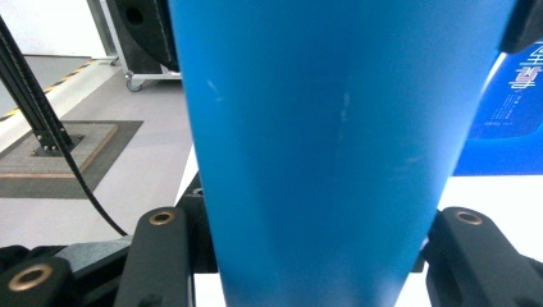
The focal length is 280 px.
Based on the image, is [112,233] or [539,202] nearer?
[539,202]

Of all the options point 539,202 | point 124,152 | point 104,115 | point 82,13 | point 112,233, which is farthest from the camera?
point 82,13

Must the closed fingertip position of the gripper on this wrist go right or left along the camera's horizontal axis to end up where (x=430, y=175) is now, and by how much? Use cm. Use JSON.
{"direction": "right", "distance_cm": 2.1}

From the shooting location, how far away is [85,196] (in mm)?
1170

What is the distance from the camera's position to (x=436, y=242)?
7.4 centimetres

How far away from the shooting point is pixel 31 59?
2.547 meters

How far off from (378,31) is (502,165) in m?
0.291

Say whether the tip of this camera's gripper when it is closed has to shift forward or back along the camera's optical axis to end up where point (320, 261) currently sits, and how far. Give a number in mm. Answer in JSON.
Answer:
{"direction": "back", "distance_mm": 51}

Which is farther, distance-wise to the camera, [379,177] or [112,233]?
[112,233]

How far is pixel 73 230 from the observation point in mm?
1028

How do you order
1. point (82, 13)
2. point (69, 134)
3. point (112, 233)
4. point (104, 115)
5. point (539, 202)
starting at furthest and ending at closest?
point (82, 13)
point (104, 115)
point (69, 134)
point (112, 233)
point (539, 202)

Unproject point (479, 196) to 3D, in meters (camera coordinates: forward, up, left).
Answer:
(0.238, -0.037, -0.180)

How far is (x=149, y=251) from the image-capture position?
0.202ft

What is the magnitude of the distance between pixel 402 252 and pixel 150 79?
2.414 meters

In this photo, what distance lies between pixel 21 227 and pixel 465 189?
1390 mm

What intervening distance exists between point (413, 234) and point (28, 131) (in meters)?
2.024

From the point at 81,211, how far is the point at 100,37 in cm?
201.7

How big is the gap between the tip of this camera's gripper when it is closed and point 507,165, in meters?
0.247

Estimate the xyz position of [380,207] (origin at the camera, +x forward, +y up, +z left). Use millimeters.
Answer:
(53, -11, -21)

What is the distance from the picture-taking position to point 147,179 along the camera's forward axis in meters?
1.261

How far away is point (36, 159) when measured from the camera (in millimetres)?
1338

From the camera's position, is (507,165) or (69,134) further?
(69,134)

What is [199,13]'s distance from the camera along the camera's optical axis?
0.127 ft

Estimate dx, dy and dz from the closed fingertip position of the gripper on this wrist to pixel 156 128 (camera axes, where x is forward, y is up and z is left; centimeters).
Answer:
(149.7, 14.9, 66.9)

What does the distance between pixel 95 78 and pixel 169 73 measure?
2.383ft

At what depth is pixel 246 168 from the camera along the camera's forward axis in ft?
0.165

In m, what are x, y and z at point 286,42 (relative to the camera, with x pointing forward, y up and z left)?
(0.038, 0.015, -0.002)
